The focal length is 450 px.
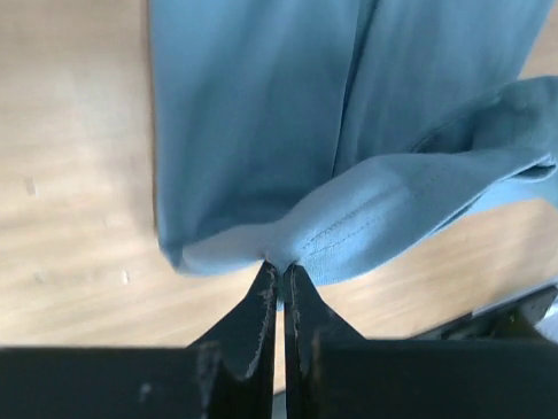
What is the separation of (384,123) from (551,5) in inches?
5.25

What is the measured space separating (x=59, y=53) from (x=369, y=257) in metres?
0.146

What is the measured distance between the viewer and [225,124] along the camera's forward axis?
8.93 inches

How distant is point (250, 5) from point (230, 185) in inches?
3.65

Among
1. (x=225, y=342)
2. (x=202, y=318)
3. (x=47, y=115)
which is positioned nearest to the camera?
(x=225, y=342)

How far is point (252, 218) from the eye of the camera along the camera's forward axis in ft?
0.854

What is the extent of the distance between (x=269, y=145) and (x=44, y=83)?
11.0 cm

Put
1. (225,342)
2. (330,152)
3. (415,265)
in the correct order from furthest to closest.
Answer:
(415,265) > (330,152) > (225,342)

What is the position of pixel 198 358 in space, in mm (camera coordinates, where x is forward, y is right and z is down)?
(33, -6, 11)

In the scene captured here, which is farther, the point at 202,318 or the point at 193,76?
the point at 202,318

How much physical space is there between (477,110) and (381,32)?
6.7 centimetres

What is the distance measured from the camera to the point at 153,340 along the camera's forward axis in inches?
11.97

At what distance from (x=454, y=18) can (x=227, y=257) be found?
0.182 m

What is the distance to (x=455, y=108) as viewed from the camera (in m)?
0.264

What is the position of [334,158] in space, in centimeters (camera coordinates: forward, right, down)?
(26.8, 3.3, -3.0)

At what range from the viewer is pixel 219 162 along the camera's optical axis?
23.7 centimetres

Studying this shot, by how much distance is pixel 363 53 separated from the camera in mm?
240

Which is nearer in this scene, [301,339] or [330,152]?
[301,339]

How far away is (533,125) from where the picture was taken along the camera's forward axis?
0.706 feet

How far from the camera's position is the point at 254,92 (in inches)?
8.82

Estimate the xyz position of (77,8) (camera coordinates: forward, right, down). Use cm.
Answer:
(17.5, -7.7, -7.7)

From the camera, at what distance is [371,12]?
8.96 inches

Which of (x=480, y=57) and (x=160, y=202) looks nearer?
(x=160, y=202)
